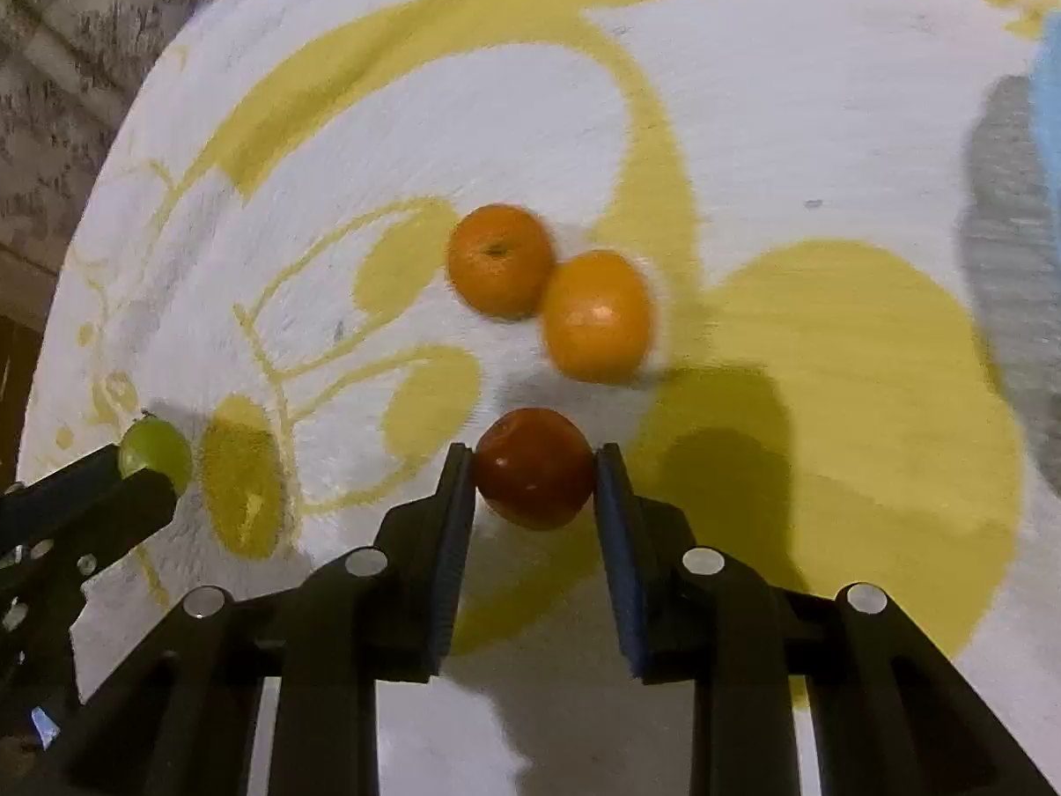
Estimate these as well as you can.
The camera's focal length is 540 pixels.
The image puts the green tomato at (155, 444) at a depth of 5.6 inches.
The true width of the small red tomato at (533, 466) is 1.1 inches.
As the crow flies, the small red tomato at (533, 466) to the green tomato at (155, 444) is 4.8 inches.
